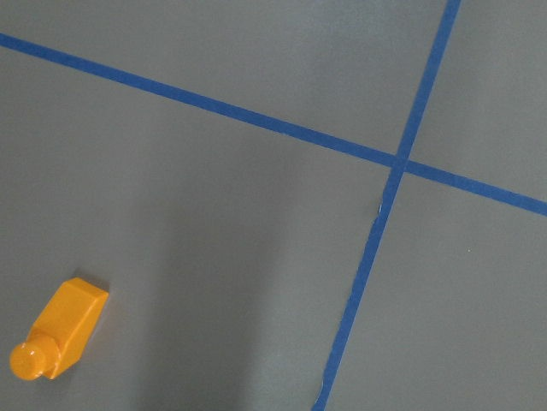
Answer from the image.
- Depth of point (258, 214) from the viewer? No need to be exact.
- roughly 32 cm
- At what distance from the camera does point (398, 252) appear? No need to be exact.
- roughly 31 cm
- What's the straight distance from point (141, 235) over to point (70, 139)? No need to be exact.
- roughly 10 cm
